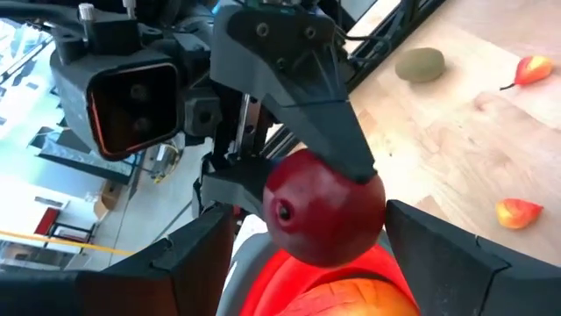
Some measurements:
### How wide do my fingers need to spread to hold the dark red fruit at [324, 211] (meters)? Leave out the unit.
0.043

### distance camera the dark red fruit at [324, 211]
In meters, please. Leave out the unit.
0.092

